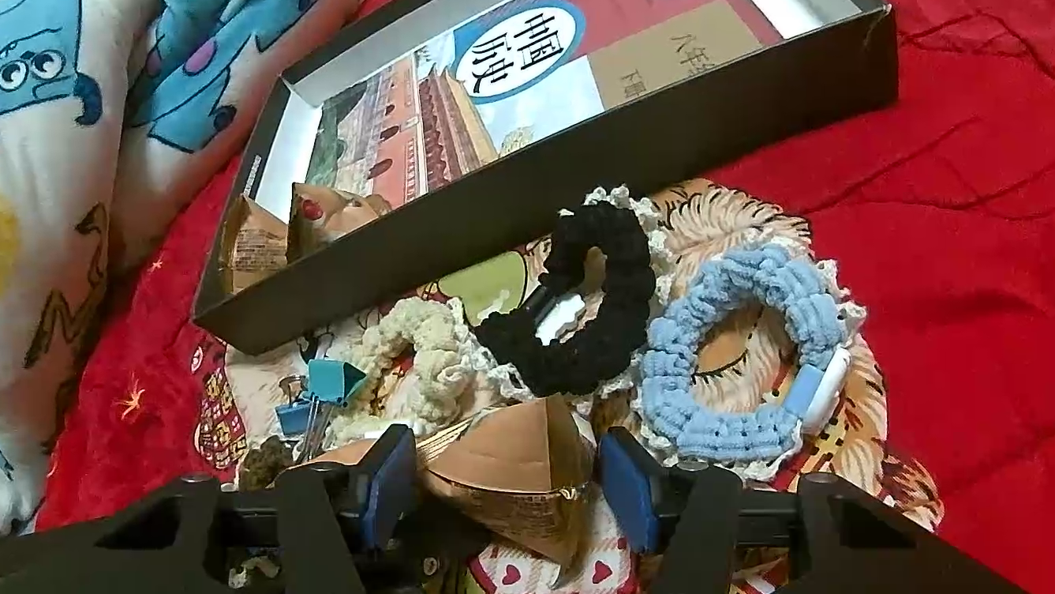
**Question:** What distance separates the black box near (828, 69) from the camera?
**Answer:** 0.162m

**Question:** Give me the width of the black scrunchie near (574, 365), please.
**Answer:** 0.057m

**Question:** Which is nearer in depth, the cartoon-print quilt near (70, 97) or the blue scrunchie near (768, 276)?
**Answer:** the blue scrunchie

